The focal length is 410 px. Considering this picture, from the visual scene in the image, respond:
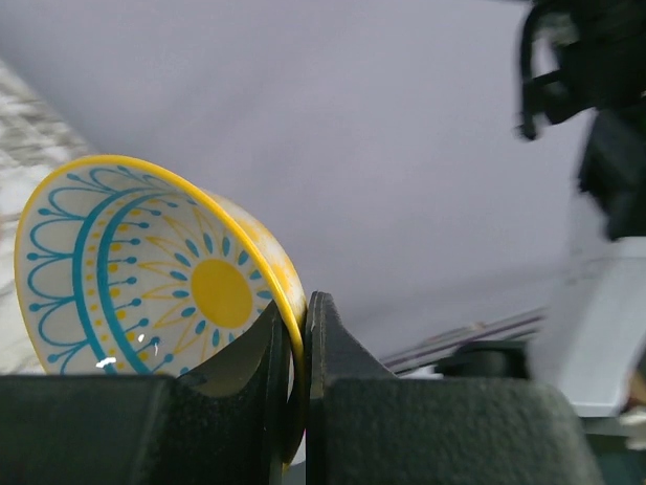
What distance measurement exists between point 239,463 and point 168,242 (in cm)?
12.8

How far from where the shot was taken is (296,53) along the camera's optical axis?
506mm

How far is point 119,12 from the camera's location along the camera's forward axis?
51.0cm

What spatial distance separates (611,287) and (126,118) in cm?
61.1

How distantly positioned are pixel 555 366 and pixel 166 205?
0.991 ft

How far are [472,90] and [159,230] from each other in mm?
450

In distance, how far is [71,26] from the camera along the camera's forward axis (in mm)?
528

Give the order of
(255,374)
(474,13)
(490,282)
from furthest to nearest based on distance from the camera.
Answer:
(490,282), (474,13), (255,374)

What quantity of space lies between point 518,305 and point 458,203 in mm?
234

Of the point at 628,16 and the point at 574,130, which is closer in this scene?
the point at 628,16

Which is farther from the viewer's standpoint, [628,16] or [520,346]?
[520,346]

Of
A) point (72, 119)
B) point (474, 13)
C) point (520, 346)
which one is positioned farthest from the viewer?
point (72, 119)

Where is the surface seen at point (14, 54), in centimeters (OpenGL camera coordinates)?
(-40.9, 24.8, -54.2)

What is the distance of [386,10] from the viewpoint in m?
0.460

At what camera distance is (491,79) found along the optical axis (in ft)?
1.586

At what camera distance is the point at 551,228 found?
59.7 centimetres

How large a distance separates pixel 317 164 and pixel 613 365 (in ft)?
1.385

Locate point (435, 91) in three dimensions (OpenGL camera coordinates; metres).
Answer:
(0.137, 0.185, -0.505)

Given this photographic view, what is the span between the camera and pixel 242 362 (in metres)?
0.084

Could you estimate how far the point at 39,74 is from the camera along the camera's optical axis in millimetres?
555

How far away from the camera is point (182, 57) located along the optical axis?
531 millimetres

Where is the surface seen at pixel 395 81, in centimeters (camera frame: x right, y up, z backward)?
(8.9, 19.8, -50.6)

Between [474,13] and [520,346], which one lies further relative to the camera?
[474,13]
